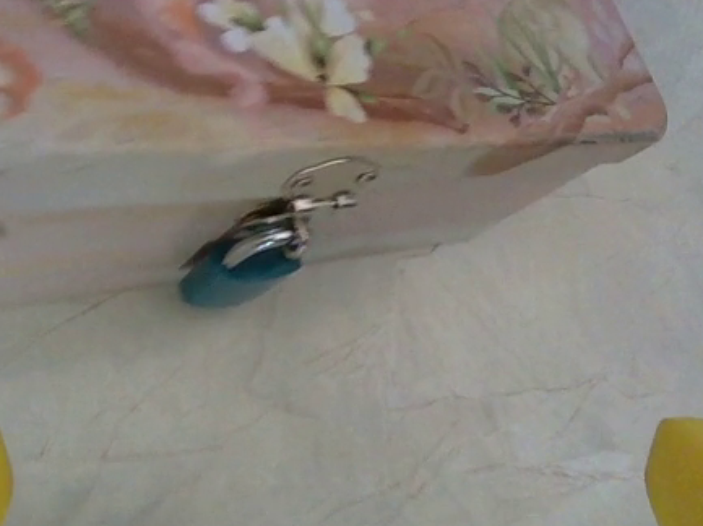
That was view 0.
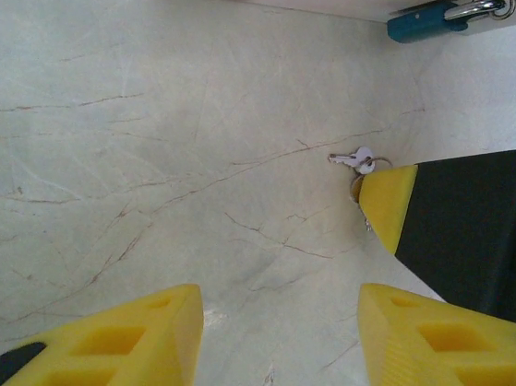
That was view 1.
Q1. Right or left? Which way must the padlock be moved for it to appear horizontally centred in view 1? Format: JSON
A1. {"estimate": "left"}

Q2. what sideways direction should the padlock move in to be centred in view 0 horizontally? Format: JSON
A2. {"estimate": "right"}

